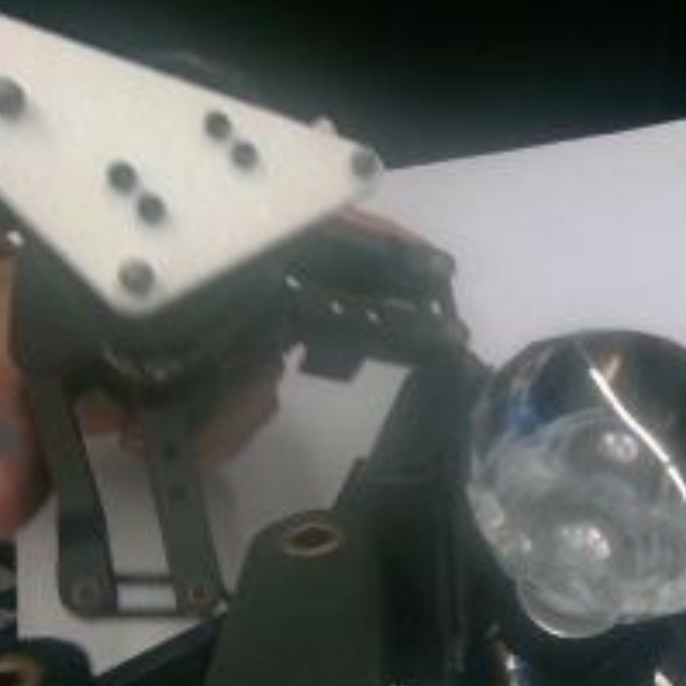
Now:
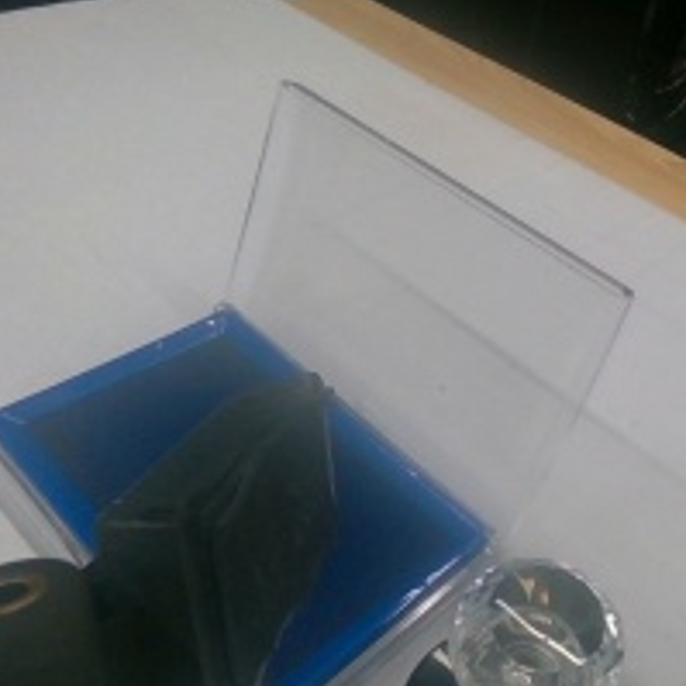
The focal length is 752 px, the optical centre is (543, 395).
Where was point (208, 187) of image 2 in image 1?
out of view
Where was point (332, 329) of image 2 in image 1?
out of view
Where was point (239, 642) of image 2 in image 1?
on the gripper
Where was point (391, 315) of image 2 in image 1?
out of view
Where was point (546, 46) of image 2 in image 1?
out of view
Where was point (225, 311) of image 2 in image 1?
out of view
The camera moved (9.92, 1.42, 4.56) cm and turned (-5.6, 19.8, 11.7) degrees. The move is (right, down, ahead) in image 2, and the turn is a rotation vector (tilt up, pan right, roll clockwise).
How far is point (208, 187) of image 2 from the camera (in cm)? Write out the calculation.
Match in image 1: out of view, so can't triangulate
Depth ≈ 34.7 cm
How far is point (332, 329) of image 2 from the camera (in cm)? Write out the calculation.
Match in image 1: out of view, so can't triangulate
Depth ≈ 25.0 cm
